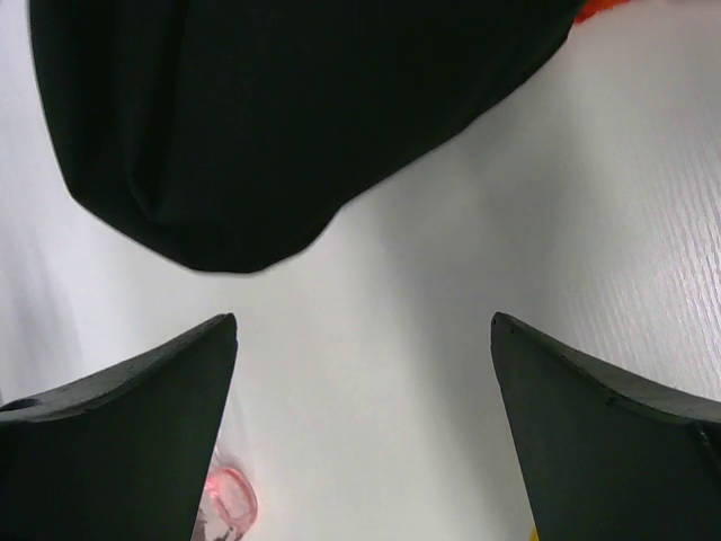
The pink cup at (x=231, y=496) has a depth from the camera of 42.1 cm.
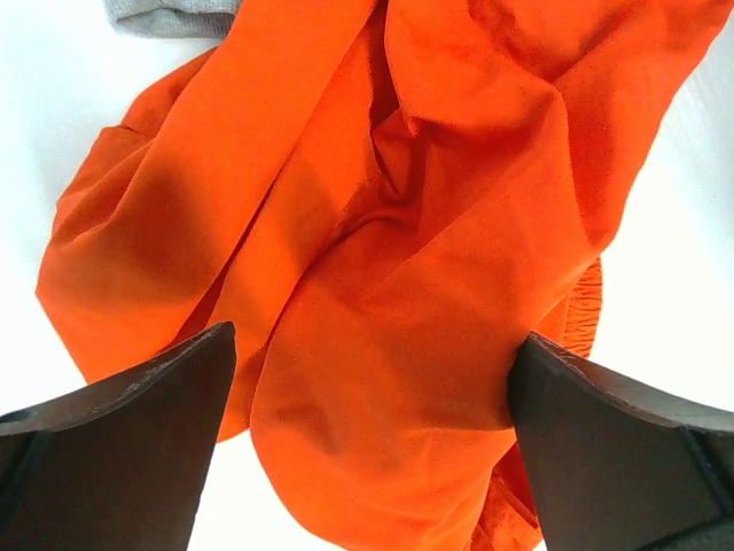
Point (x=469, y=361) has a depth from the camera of 13.1 cm.
